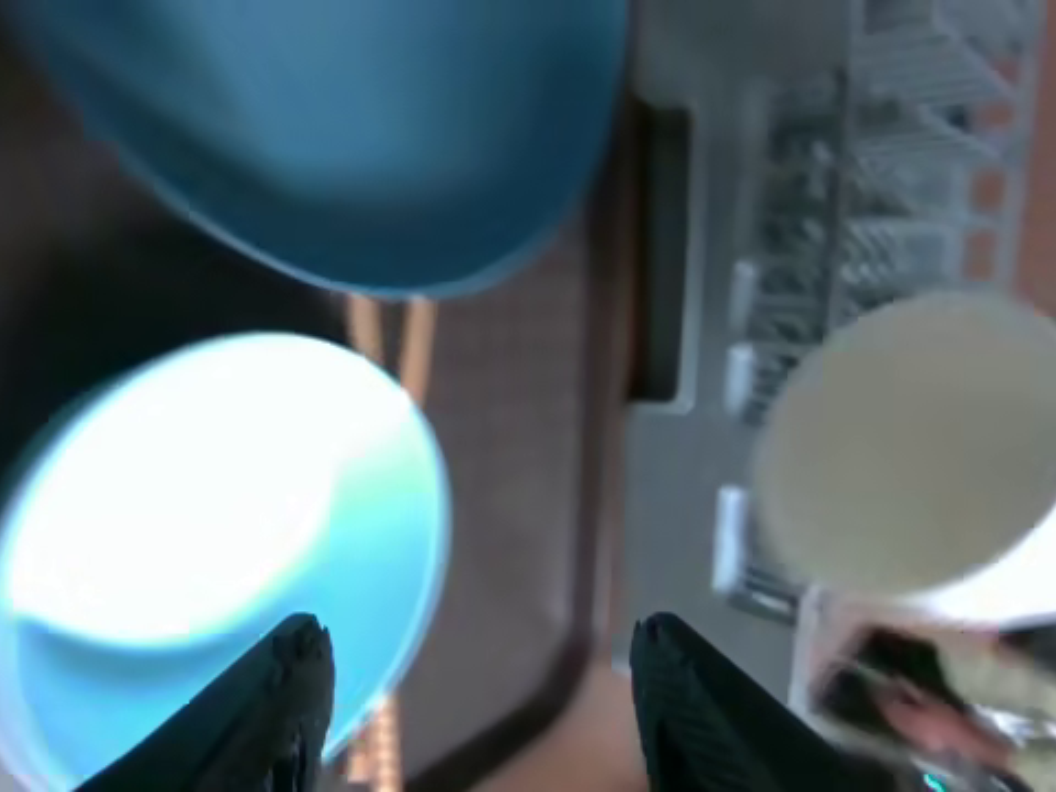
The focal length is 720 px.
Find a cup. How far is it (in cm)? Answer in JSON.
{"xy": [966, 471], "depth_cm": 14.9}
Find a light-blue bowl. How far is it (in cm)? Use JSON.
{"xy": [262, 425], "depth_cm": 21.4}
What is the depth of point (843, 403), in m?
0.176
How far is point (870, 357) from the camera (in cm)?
17.3
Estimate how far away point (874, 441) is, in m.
0.167
